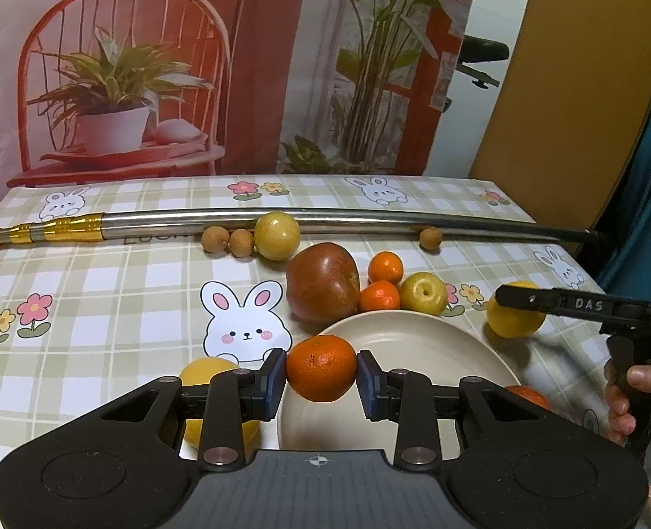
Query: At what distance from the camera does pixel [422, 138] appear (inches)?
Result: 30.2 inches.
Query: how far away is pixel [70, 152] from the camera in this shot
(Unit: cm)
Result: 47.6 centimeters.
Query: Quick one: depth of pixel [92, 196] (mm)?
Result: 372 millimeters.
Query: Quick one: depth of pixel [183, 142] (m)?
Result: 0.577 meters.
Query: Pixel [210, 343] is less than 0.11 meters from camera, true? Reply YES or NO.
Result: NO.
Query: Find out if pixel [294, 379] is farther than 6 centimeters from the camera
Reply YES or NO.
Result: YES.
